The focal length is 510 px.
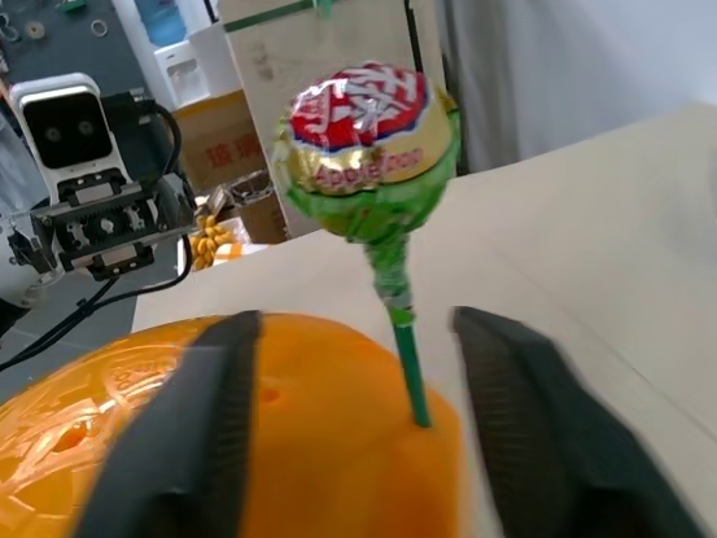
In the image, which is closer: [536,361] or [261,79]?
[536,361]

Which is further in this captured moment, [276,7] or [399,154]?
[276,7]

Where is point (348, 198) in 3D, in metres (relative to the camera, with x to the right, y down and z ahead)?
(-0.002, -0.014, 0.101)

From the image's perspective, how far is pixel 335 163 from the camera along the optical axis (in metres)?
0.099

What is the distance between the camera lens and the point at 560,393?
0.234 ft

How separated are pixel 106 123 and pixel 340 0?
32.67 inches

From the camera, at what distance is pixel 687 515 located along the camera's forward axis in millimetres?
63

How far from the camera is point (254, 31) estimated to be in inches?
37.78

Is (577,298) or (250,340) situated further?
(577,298)

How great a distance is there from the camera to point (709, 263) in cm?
43.8

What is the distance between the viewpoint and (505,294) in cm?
48.0

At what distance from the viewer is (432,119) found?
0.101m

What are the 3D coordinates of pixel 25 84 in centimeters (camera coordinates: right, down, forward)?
(-17.6, -9.8, 26.4)

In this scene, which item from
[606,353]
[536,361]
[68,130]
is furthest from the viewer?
[606,353]

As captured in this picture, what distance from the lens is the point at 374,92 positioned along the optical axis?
0.339 feet

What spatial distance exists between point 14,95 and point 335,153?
247 mm

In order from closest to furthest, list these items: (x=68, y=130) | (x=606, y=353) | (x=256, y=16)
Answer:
(x=68, y=130)
(x=606, y=353)
(x=256, y=16)

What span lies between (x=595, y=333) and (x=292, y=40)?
0.819 m

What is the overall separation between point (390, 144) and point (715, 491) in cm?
30.0

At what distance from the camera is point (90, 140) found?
0.273 m

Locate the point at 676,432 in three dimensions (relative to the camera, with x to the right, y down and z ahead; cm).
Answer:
(19.4, 10.0, 31.7)

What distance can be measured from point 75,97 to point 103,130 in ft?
0.067
